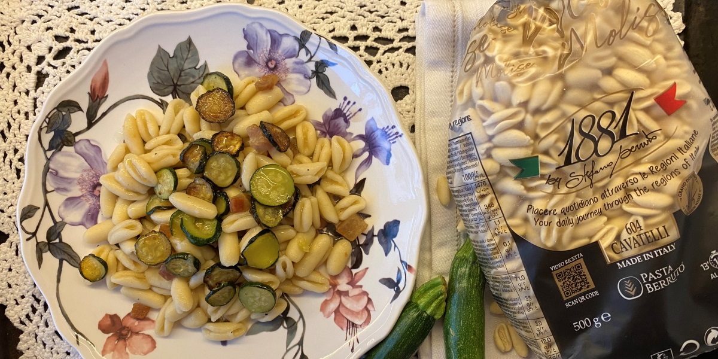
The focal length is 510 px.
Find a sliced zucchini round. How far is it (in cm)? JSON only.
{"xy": [271, 185], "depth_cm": 31.6}
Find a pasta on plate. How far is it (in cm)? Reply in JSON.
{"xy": [227, 206], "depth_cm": 33.0}
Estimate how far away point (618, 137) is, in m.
0.284
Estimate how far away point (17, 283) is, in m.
0.366
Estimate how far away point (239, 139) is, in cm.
33.5
